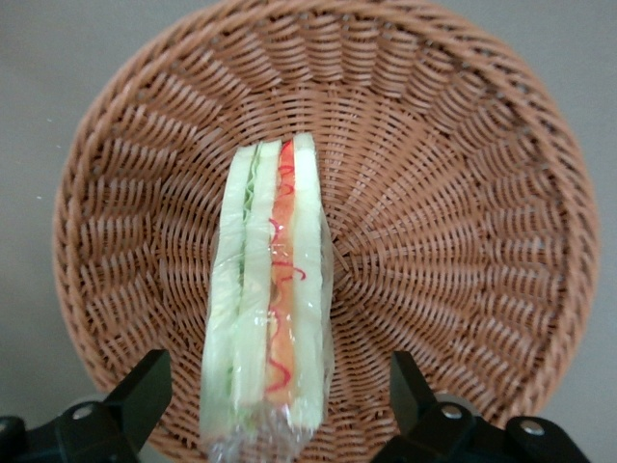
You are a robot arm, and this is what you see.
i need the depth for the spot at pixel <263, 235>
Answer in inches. 6.4
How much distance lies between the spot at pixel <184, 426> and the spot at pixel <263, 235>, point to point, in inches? 6.0
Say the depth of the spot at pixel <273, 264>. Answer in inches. 6.1
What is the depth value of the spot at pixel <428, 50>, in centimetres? 18.3
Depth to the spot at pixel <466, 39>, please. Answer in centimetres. 17.6
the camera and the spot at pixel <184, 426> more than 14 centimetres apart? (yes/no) Yes.
